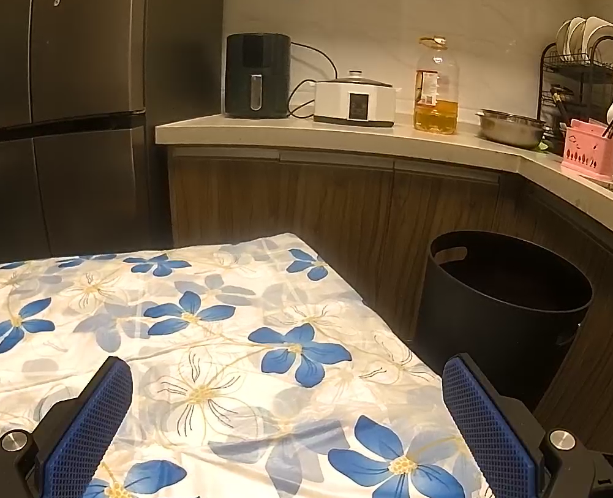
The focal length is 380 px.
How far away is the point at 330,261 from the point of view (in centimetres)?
104.8

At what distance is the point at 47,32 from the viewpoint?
72.2cm

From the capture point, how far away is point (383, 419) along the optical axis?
0.29 meters

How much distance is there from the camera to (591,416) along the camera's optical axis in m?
0.47

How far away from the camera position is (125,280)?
45.3cm

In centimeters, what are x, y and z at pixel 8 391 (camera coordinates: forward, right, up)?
(24.5, -26.8, -12.9)

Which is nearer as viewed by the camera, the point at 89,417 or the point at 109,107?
the point at 89,417

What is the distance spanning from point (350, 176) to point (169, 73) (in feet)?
1.97

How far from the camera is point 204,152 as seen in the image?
0.96m

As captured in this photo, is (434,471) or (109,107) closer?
(434,471)

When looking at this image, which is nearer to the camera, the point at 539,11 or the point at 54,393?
the point at 54,393

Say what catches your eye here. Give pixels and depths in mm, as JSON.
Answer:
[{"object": "bin", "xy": [504, 310], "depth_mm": 330}]

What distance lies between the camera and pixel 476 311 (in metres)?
0.35

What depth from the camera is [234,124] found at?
100.4cm

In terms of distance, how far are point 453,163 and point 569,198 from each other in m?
0.34

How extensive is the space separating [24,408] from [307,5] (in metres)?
1.51

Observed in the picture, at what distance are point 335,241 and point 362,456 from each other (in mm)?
792

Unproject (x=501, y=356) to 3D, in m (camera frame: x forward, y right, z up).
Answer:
(0.346, 0.205, -0.110)
